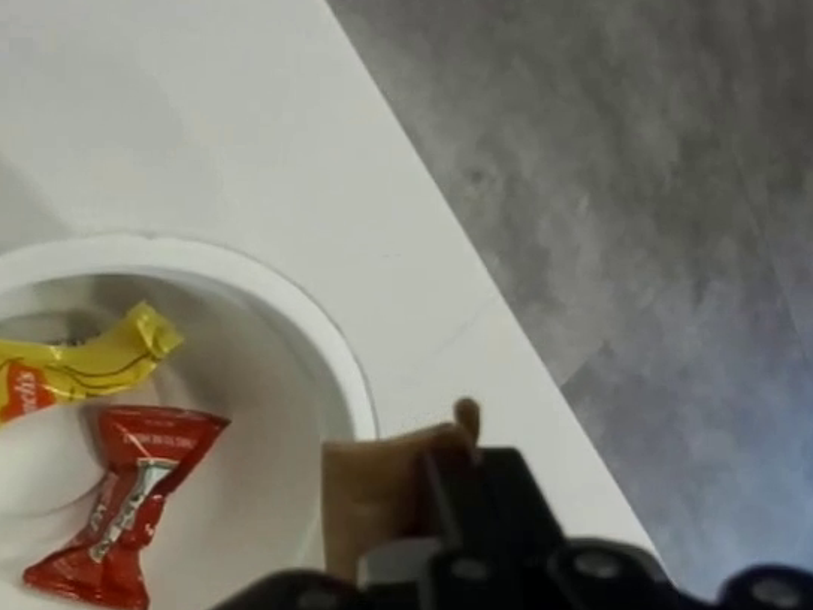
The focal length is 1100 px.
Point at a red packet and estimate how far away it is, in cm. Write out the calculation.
Location: (156, 440)
Opposite edges: (82, 600), (163, 409)
Apparent span = √((163 - 82)² + (600 - 409)²) = 207 px
Physical span ≈ 6.0 cm
Depth = focal length · physical span / apparent span = 1100 · 6.0 / 207 = 31.9 cm
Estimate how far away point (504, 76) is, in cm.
140.6
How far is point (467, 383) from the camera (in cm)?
36.2
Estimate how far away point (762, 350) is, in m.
1.851
